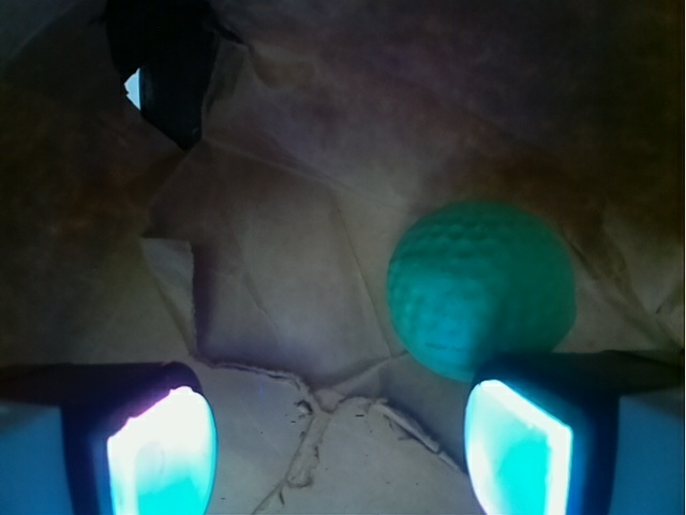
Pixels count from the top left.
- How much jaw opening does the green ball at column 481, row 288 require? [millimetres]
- 38 mm.
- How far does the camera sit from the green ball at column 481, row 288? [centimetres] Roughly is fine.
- 6 cm.
